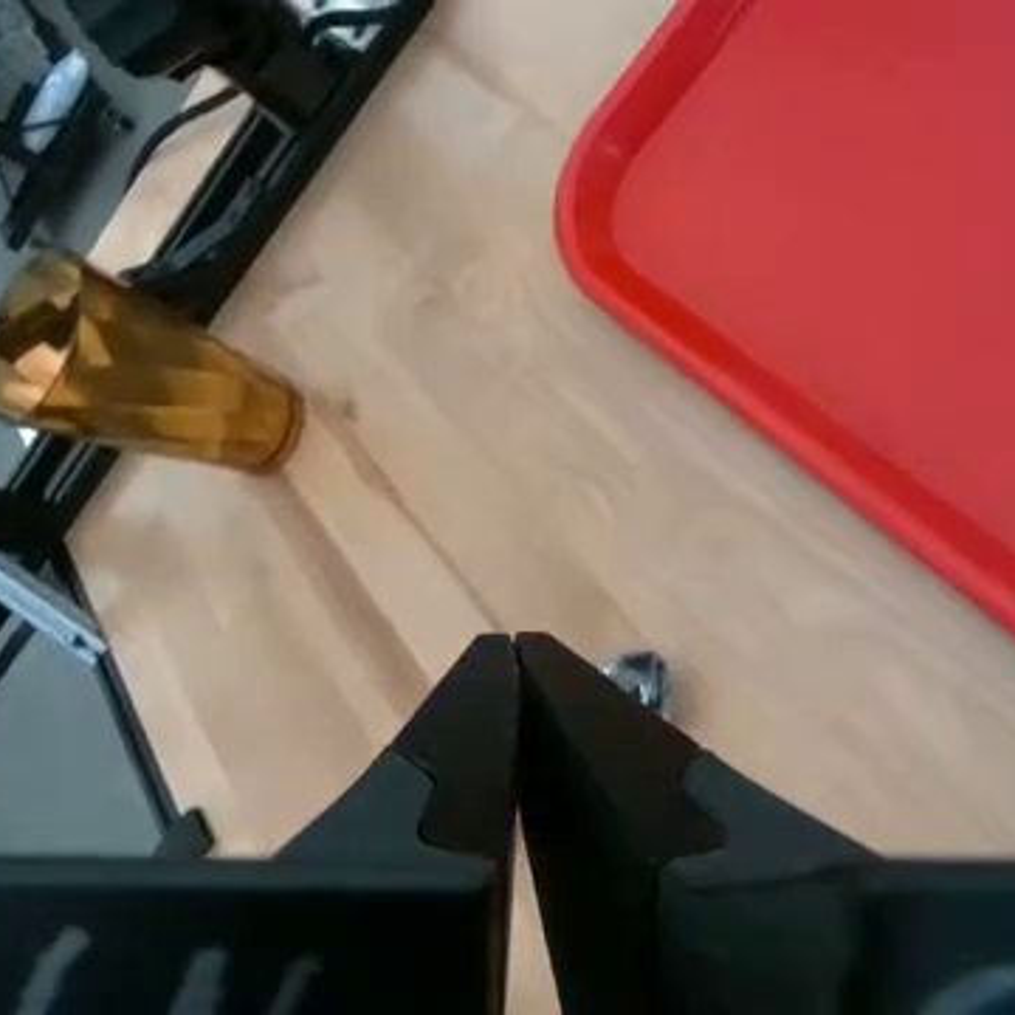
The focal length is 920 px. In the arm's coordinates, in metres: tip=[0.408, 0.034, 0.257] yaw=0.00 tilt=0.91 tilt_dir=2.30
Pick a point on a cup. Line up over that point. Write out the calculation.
Cup: at (139, 379)
Where the gripper would land: (957, 734)
Gap right in the image: about -0.311 m
Gap up in the image: about 0.173 m
Image right, in the arm's axes = (cos(yaw), sin(yaw)) = (cos(0.00), sin(0.00)) = (1.000, 0.000)
Image up, in the arm's axes = (-sin(yaw), cos(yaw)) = (0.000, 1.000)
Move = gap right * image right + gap up * image up = -0.311 * (1.000, 0.000) + 0.173 * (0.000, 1.000) = (-0.311, 0.173) m
Target = tip + move = (0.408, 0.034) + (-0.311, 0.173) = (0.097, 0.207) m
Length of the move = sqrt((-0.311)^2 + 0.173^2) = 0.356 m
Lined up already (within 0.02 m)? 0.356 >= 0.02, so no
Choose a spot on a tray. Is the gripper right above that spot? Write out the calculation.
Tray: at (979, 283)
Where the gripper would land: (957, 734)
Gap right in the image: about 0.029 m
Gap up in the image: about 0.157 m
Image right, in the arm's axes = (cos(yaw), sin(yaw)) = (cos(0.00), sin(0.00)) = (1.000, 0.000)
Image up, in the arm's axes = (-sin(yaw), cos(yaw)) = (0.000, 1.000)
Move = gap right * image right + gap up * image up = 0.029 * (1.000, 0.000) + 0.157 * (0.000, 1.000) = (0.029, 0.157) m
Target = tip + move = (0.408, 0.034) + (0.029, 0.157) = (0.437, 0.191) m
Length of the move = sqrt(0.029^2 + 0.157^2) = 0.160 m
Lined up (within 0.02 m)? 0.160 >= 0.02, so no
